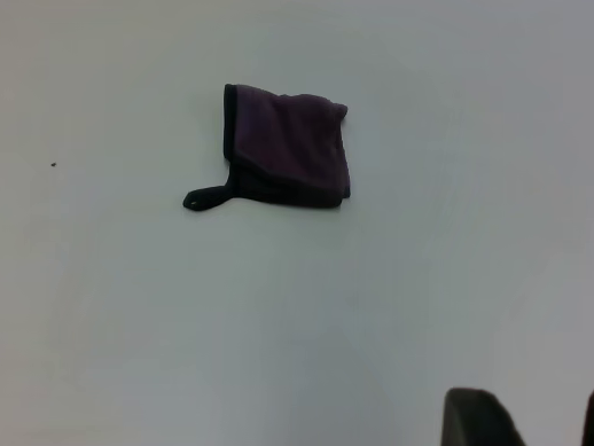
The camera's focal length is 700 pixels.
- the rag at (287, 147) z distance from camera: 0.589 meters
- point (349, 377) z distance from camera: 0.499 meters
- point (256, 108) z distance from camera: 0.602 meters
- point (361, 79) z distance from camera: 0.668 meters
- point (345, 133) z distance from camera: 0.629 meters
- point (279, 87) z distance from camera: 0.652 meters
